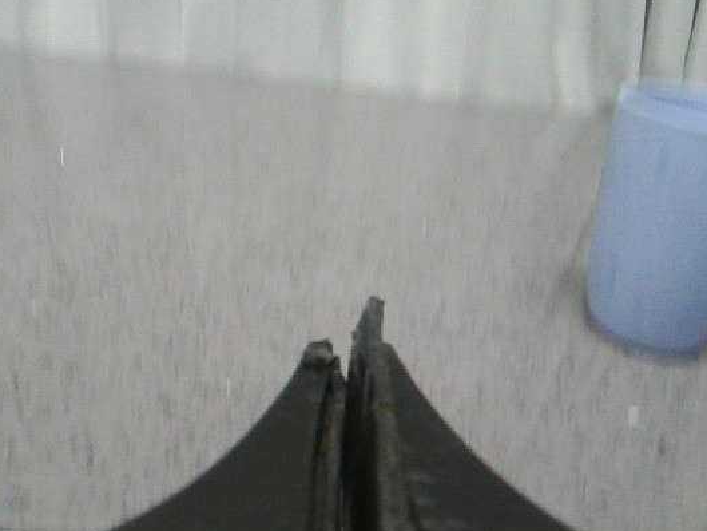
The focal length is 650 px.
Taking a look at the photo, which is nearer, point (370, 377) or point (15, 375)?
point (370, 377)

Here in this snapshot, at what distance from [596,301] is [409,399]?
0.25 metres

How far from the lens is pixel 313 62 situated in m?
0.75

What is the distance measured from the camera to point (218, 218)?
391 mm

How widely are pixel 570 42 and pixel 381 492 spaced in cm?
75.8

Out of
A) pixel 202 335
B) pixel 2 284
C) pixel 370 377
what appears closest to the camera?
pixel 370 377

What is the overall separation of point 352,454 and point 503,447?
0.493 ft

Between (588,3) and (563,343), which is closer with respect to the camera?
(563,343)

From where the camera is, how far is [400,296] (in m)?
0.33

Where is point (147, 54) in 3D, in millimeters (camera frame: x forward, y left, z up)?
(753, 237, 244)

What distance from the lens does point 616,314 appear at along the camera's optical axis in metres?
0.31

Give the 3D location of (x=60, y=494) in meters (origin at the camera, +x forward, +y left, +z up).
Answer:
(0.202, 0.088, -0.069)

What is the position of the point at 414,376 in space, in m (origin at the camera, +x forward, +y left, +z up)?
(0.272, -0.025, -0.046)

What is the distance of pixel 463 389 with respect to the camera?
267 millimetres

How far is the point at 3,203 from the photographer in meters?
0.38

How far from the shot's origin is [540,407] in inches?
10.33

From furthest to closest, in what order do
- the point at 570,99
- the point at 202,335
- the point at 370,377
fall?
the point at 570,99
the point at 202,335
the point at 370,377

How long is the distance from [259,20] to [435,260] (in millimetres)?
474

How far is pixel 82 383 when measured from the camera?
0.25 meters

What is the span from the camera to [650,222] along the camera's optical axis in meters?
0.28

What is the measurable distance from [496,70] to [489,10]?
0.07 m

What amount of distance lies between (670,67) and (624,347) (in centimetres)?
55.1
